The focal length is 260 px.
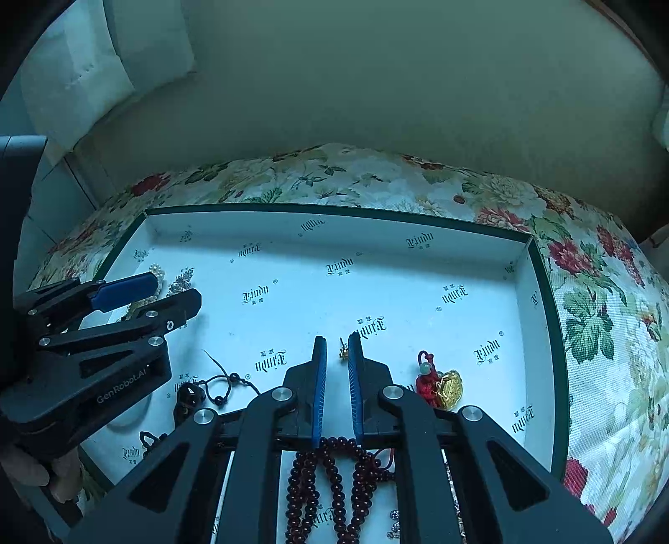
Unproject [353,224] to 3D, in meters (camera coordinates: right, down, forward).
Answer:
(0.010, -0.036, 0.162)

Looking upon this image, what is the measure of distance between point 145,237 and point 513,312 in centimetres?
31.8

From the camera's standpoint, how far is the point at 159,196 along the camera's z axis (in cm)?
31.3

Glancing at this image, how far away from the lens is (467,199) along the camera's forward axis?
0.233 metres

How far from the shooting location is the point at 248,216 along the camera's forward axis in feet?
0.574

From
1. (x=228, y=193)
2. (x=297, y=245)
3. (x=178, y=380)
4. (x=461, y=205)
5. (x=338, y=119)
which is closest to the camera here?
(x=178, y=380)

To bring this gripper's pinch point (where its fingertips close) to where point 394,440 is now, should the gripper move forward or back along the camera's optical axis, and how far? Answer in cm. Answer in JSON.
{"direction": "back", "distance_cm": 6.5}

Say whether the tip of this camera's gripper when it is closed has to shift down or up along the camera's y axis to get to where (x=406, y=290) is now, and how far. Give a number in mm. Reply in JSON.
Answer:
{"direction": "up", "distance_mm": 30}

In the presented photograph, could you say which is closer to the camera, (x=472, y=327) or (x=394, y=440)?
(x=394, y=440)

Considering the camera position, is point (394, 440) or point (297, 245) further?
point (297, 245)

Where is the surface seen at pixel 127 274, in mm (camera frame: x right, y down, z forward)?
(-199, -6, 183)

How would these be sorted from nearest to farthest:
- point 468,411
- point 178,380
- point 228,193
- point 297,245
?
1. point 468,411
2. point 178,380
3. point 297,245
4. point 228,193

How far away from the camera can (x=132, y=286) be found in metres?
0.135

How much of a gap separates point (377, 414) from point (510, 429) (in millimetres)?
94

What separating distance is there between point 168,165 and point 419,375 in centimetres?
50.6

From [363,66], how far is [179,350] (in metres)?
0.363

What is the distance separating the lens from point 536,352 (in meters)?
0.109

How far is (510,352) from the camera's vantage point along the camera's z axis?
12.4 cm

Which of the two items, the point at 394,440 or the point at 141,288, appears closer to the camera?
the point at 394,440

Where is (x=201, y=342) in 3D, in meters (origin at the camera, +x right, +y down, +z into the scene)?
(-0.088, 0.040, 0.146)

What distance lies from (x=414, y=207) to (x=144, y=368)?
22.1 centimetres

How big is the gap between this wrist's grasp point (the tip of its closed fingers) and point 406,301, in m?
0.052

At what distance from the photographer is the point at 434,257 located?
0.164 m

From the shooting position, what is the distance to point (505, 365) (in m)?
0.120

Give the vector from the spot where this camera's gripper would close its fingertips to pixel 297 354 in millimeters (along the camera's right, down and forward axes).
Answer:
(-24, 5, 9)

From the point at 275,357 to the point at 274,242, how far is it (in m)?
0.088

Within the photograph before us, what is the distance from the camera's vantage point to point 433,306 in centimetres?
14.8
